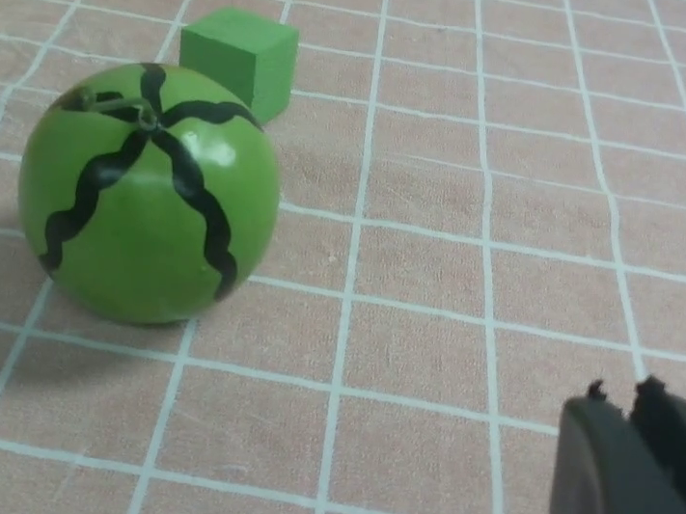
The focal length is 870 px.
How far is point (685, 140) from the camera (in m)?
0.386
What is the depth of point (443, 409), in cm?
26.5
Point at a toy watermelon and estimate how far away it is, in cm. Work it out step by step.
Pixel: (150, 190)
Edge pixels: (77, 85), (220, 300)
Size in the image = sqrt((220 - 77)^2 + (300 - 85)^2) = 258 px
True size ≈ 7.2 cm
Distance from the camera = focal length * true size / size in the image = 870 * 7.2 / 258 = 24.3 cm
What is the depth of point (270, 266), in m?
0.301
